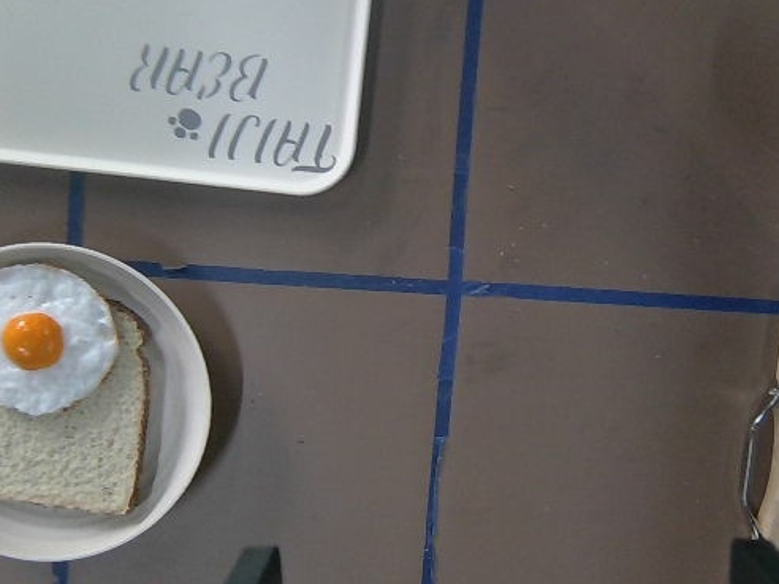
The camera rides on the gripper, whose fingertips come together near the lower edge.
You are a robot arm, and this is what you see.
How far do the arm's fingertips sit from the plate @ (16,530) in inches?
Answer: roughly 16.6 in
